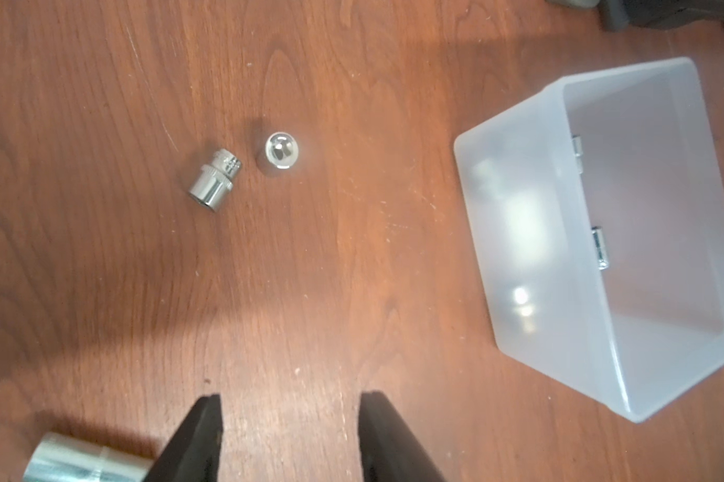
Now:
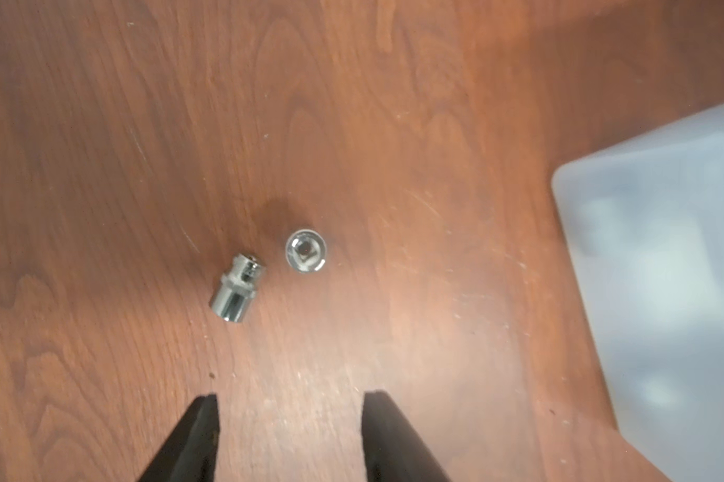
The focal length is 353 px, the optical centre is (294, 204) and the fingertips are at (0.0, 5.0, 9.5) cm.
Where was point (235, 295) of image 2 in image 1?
[216, 182]
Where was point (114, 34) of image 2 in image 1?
out of view
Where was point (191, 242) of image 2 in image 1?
[172, 140]
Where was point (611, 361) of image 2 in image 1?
[492, 288]
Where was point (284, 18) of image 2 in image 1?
out of view
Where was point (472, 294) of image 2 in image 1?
[399, 224]
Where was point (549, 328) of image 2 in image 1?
[450, 258]
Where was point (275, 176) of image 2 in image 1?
[253, 98]
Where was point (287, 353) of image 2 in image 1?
[249, 258]
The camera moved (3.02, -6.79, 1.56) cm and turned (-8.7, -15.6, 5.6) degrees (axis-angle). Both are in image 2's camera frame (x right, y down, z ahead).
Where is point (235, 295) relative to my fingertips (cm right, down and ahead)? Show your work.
Match in image 1: (216, 182)
Lens distortion: small
Without the rotation = (216, 182) rotated by (8.7, 15.6, -5.6) degrees = (308, 131)
Parallax in y = 131 − 295 = -164 px
Pixels from centre = 131 − 204 = -73 px
Depth = (focal length × move down − pixels from centre × move ahead) / parallax = (353 × (-6.79) − (-73) × 1.56) / (-164) = (-2396.87 − (-113.88)) / (-164) = -2282.99 / (-164) = 13.9 cm
Right of the camera ≈ -2.3 cm
Down from the camera ≈ 3.4 cm
Offset = (right, down, depth) − fingertips = (-2.3, 3.4, 13.9) − (0.0, 5.0, 9.5) = (-2.3, -1.6, 4.4) cm
Between the fingers? no
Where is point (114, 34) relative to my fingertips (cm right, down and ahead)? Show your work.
Match in image 1: out of view, so can't triangulate
Estimated depth ≈ 15.4 cm
Right of the camera ≈ -7.8 cm
Down from the camera ≈ -7.0 cm
Offset = (right, down, depth) − fingertips = (-7.8, -7.0, 15.4) − (0.0, 5.0, 9.5) = (-7.8, -12.0, 5.9) cm
Between the fingers? no
